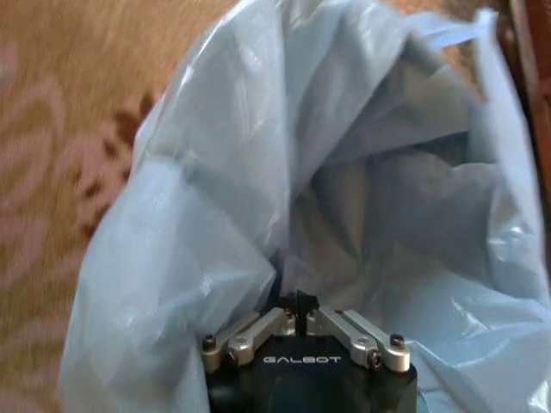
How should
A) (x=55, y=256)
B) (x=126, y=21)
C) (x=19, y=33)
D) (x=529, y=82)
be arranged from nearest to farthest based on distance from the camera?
(x=55, y=256), (x=19, y=33), (x=126, y=21), (x=529, y=82)

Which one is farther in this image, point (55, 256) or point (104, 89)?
point (104, 89)

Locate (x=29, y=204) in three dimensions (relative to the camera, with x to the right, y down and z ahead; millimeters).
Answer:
(-259, -6, 291)

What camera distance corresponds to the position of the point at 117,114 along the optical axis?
0.342 meters

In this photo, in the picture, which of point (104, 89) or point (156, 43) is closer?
point (104, 89)

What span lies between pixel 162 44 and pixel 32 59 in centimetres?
14.4

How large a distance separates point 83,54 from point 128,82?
0.054m

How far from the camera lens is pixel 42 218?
0.960ft

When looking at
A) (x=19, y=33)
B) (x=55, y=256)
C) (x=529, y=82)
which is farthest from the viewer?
(x=529, y=82)

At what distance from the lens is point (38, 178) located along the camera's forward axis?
0.980 ft

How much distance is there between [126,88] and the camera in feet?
1.156

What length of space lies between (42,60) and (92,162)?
0.348ft

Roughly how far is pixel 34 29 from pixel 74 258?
21.0 cm

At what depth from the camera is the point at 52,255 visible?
0.289m

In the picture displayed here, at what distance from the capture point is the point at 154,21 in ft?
1.262

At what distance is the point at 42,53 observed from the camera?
325mm

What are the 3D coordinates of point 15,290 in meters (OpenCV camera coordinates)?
(-0.257, 0.058, 0.273)

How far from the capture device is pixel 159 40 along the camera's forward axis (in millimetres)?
382

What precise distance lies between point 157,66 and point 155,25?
0.049m

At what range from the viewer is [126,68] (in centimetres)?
35.7

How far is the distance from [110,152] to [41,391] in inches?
7.63

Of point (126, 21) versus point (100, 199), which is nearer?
point (100, 199)

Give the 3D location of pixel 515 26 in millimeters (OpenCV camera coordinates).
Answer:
(521, -306, 616)
